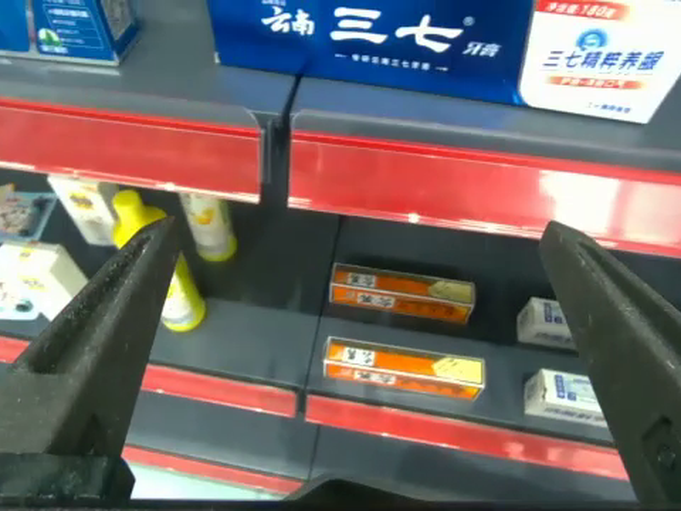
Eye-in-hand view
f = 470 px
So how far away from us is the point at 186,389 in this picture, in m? The depth is 0.597 m.
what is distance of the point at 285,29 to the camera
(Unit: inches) Depth: 9.2 in.
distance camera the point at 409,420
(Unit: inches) Approximately 22.4 in.
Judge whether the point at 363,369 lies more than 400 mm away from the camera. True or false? True
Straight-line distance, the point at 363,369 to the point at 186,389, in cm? Straight line: 23.7 cm.
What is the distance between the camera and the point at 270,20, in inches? I'd say 9.1 in.
